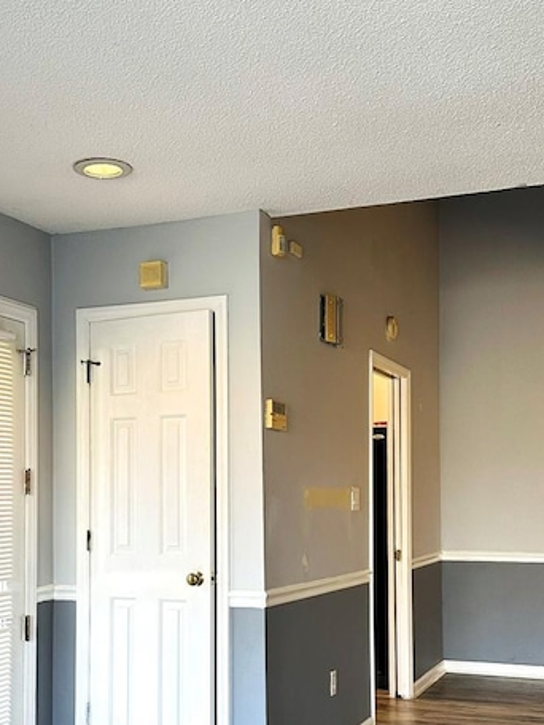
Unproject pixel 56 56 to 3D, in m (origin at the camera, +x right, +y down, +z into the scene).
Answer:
(-0.57, -0.80, 2.60)

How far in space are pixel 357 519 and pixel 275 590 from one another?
113 centimetres

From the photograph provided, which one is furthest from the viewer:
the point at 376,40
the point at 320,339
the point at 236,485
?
the point at 320,339

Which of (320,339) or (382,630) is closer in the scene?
(320,339)

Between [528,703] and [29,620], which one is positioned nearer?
[29,620]

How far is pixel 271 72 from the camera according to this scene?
2.71 metres

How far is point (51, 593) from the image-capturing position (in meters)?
4.07

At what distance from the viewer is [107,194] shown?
3.75 metres

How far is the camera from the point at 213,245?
403 cm

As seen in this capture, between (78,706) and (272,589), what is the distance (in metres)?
1.02

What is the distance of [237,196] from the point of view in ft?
12.5

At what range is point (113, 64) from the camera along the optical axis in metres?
2.65

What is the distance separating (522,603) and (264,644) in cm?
337

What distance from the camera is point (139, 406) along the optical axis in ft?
13.3

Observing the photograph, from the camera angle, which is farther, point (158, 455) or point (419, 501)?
point (419, 501)

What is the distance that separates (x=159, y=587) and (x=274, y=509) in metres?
0.58

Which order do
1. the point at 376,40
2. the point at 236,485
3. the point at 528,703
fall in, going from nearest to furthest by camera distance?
the point at 376,40
the point at 236,485
the point at 528,703

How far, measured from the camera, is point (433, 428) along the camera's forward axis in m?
6.78

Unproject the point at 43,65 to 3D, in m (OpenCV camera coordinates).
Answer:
(-0.61, -0.79, 2.65)

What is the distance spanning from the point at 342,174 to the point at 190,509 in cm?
145

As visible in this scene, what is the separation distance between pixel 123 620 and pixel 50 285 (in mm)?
1519

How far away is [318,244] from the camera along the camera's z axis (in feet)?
15.1

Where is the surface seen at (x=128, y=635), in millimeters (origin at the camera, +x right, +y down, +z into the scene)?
(-612, 1157, 3921)
